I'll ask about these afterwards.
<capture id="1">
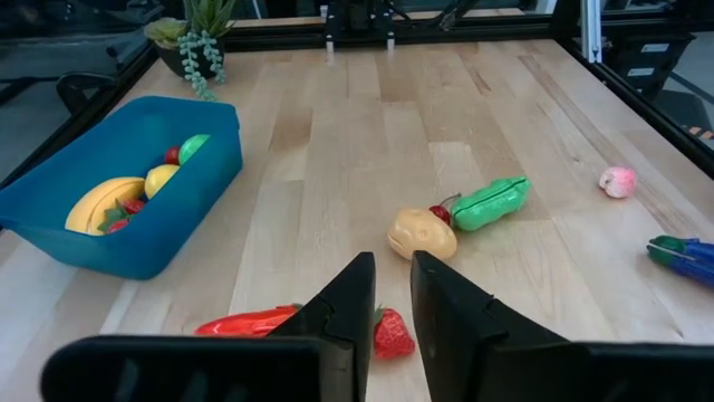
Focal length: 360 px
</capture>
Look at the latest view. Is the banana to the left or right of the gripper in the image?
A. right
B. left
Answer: B
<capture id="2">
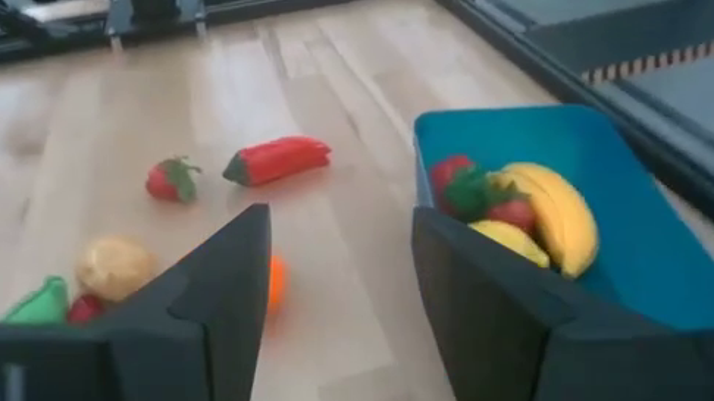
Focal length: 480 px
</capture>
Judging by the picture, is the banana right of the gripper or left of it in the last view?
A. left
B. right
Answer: B
